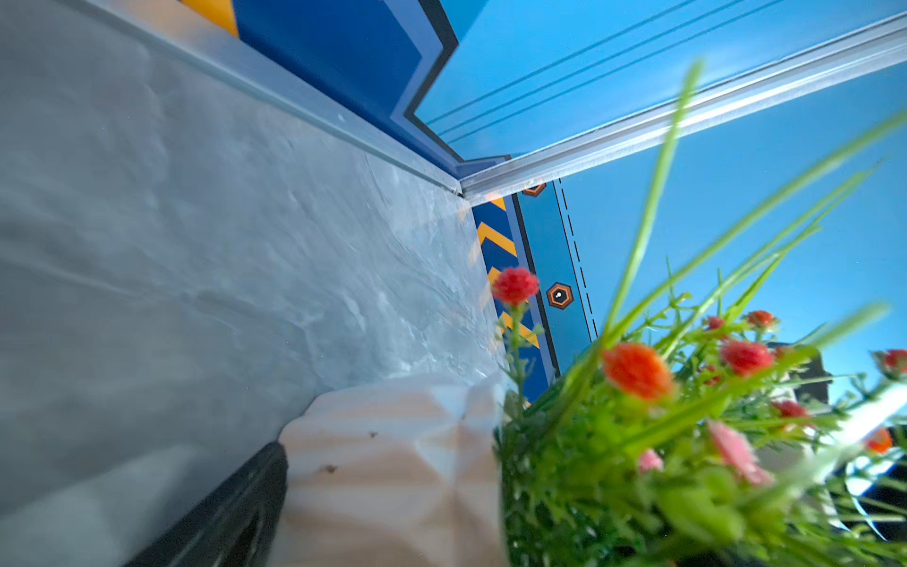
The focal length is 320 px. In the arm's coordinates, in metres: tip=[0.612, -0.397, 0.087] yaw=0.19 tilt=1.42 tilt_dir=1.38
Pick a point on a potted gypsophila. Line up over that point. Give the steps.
Potted gypsophila: pixel (637, 481)
Spot straight below the gripper: (281, 475)
Error right in the picture ≈ -0.010 m, ignoring height (the point only appears right of the landing spot because of the viewpoint)
Error up in the picture ≈ -0.011 m
Picture right, in the arm's axes = (cos(yaw), sin(yaw)) = (cos(0.19), sin(0.19)) = (0.982, 0.189)
Picture up, in the arm's axes = (-sin(yaw), cos(yaw)) = (-0.189, 0.982)
Move = error right × picture right + error up × picture up = -0.010 × (0.982, 0.189) + (-0.011) × (-0.189, 0.982) = (-0.008, -0.013) m
Goal = tip + move = (0.612, -0.397) + (-0.008, -0.013) = (0.604, -0.410) m
Distance to move = √((-0.008)² + (-0.013)²) = 0.015 m
Already lined up (within 0.02 m)? 0.015 < 0.02, so yes
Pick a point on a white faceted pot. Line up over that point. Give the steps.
White faceted pot: pixel (347, 522)
Spot straight below the gripper: (281, 475)
Error right in the picture ≈ -0.011 m, ignoring height (the point only appears right of the landing spot because of the viewpoint)
Error up in the picture ≈ -0.015 m
Picture right, in the arm's axes = (cos(yaw), sin(yaw)) = (cos(0.19), sin(0.19)) = (0.982, 0.189)
Picture up, in the arm's axes = (-sin(yaw), cos(yaw)) = (-0.189, 0.982)
Move = error right × picture right + error up × picture up = -0.011 × (0.982, 0.189) + (-0.015) × (-0.189, 0.982) = (-0.008, -0.017) m
Goal = tip + move = (0.612, -0.397) + (-0.008, -0.017) = (0.604, -0.414) m
Distance to move = √((-0.008)² + (-0.017)²) = 0.019 m
Already lined up (within 0.02 m)? 0.019 < 0.02, so yes
